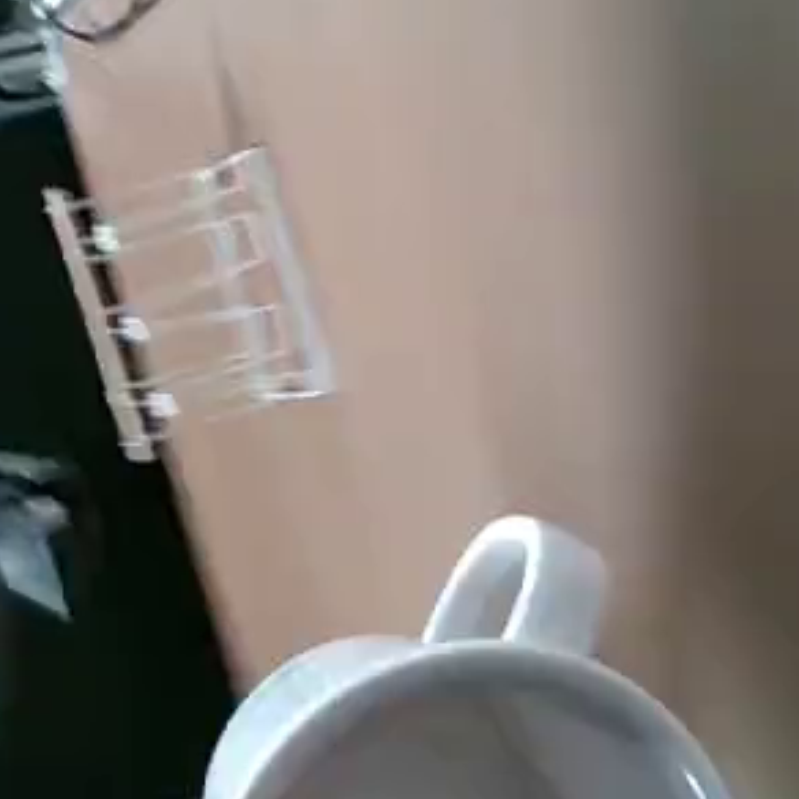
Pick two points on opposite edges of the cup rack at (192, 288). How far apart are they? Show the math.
Physical span ≈ 26.6 cm
Edge pixels: (158, 182), (231, 414)
Span in the image = √((231 - 158)² + (414 - 182)²) = 243 px
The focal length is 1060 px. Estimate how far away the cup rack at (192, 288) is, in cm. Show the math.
Depth = focal length × physical span / span in the image = 1060 × 26.6 / 243 = 116.0 cm
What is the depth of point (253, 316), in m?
1.065
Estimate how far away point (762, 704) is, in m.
0.638
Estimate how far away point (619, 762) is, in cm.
16.8
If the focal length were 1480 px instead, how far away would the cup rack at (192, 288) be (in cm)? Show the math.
Depth = focal length × physical span / span in the image = 1480 × 26.6 / 243 = 162.0 cm
